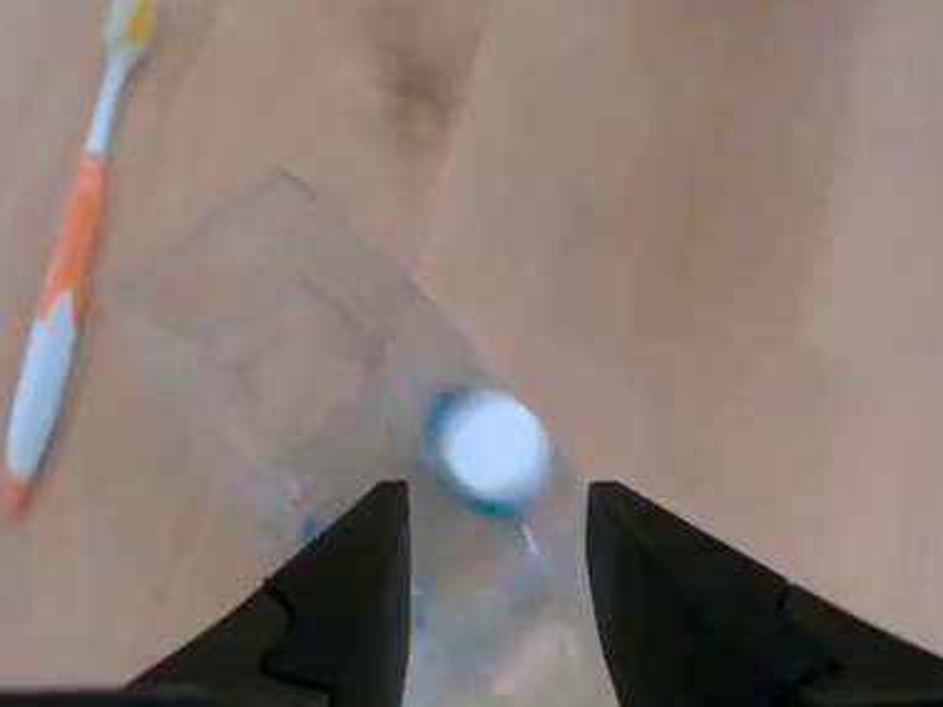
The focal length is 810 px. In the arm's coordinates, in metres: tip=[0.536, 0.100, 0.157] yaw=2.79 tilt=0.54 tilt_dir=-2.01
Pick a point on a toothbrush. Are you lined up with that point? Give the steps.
Toothbrush: pixel (133, 13)
Where the gripper would land: (437, 522)
Gap right in the picture ≈ -0.108 m
Gap up in the picture ≈ 0.176 m
Picture right, in the arm's axes = (cos(yaw), sin(yaw)) = (cos(2.79), sin(2.79)) = (-0.939, 0.344)
Picture up, in the arm's axes = (-sin(yaw), cos(yaw)) = (-0.344, -0.939)
Move = gap right * picture right + gap up * picture up = -0.108 * (-0.939, 0.344) + 0.176 * (-0.344, -0.939) = (0.041, -0.202) m
New position = tip + move = (0.536, 0.100) + (0.041, -0.202) = (0.577, -0.102) m
Length of the move = sqrt(0.041^2 + (-0.202)^2) = 0.206 m
Lined up (within 0.02 m)? 0.206 >= 0.02, so no
